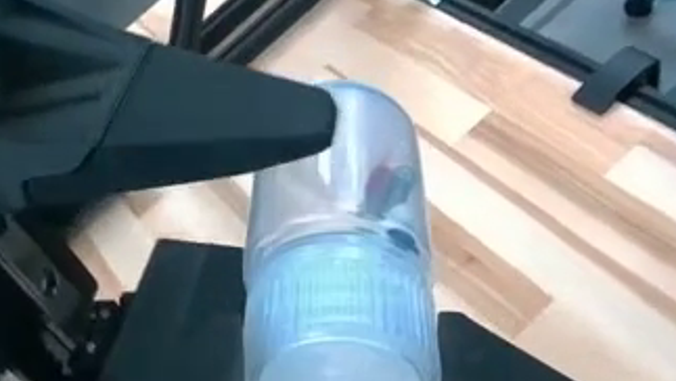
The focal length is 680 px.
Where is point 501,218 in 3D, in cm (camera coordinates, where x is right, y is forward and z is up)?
(11.3, 48.6, -2.1)

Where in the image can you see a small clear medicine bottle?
[340,298]

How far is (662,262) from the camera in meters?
0.432

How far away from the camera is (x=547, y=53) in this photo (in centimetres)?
55.9

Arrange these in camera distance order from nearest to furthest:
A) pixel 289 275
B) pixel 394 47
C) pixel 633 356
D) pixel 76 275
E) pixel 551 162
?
pixel 289 275 < pixel 76 275 < pixel 633 356 < pixel 551 162 < pixel 394 47

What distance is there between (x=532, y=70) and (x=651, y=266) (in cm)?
19.2

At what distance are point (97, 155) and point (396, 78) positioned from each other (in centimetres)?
50.6

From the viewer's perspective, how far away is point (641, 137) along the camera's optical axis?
1.596 ft

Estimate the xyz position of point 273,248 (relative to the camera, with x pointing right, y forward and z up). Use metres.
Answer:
(-0.011, 0.110, -0.009)

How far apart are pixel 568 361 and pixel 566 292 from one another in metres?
0.046

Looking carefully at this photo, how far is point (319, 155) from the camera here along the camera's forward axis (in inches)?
4.59

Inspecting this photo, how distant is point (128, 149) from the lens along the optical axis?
107 millimetres

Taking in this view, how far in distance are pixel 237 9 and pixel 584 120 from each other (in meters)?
0.364

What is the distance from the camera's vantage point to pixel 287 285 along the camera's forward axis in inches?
4.06

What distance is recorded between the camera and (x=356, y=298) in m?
0.101

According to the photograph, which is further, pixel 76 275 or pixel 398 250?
pixel 76 275

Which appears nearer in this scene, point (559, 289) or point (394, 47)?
point (559, 289)

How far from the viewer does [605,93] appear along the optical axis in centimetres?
50.8
